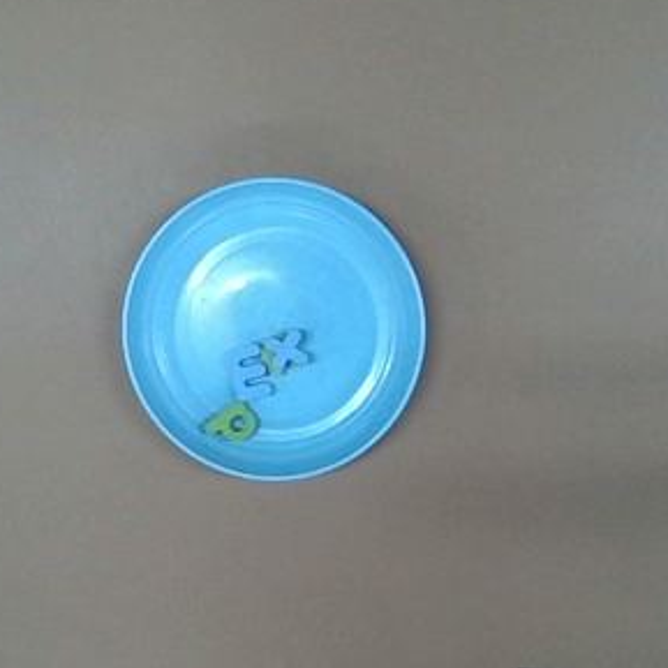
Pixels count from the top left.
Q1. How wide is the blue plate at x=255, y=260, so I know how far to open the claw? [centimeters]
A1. Close to 20.3 centimeters.

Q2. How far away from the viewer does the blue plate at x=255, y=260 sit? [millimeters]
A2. It's about 606 millimeters away.

